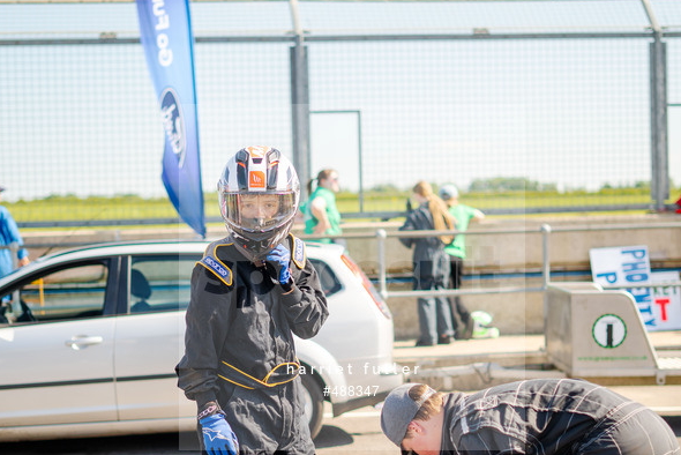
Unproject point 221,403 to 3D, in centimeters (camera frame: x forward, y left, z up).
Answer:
(366, 46, -68)

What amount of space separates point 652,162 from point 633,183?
36 cm

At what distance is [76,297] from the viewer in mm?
7726

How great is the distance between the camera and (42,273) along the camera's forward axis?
736cm

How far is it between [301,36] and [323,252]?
172 inches

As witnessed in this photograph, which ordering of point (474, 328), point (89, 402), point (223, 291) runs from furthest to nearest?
point (474, 328) → point (89, 402) → point (223, 291)

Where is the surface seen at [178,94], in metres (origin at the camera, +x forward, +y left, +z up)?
(8.26, 1.39, 1.14)

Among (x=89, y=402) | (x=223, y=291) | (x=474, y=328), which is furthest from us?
(x=474, y=328)

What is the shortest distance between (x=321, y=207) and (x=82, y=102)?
3031 mm

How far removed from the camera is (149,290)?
743 cm

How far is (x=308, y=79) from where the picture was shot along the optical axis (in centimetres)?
1141

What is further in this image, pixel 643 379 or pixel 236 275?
pixel 643 379

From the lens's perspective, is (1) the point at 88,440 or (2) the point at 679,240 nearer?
(1) the point at 88,440

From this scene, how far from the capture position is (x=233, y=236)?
3.80m

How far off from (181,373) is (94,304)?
4.10 metres

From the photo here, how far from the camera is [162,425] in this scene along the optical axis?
288 inches

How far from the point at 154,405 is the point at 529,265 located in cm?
551

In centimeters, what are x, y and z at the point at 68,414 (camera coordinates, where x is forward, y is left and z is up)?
(722, 207, -142)

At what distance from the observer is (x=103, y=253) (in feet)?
24.5

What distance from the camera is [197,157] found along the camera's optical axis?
27.1 ft

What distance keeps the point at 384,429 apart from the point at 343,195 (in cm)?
814

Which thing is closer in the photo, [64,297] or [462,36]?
[64,297]

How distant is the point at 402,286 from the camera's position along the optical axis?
1093 centimetres
